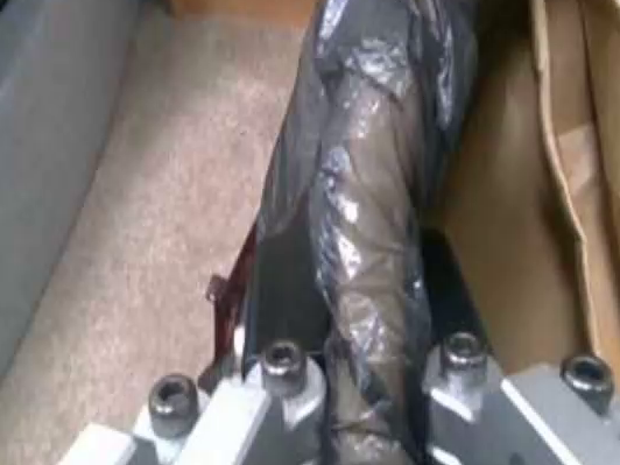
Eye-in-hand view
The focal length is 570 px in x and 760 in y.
Quick one: depth of pixel (84,79)? No need to be exact.
Answer: 662 mm
Quick one: depth of pixel (164,246)? No need to be exact.
Answer: 643 mm
Quick one: depth of pixel (217,29)? No need to be exact.
Answer: 802 mm
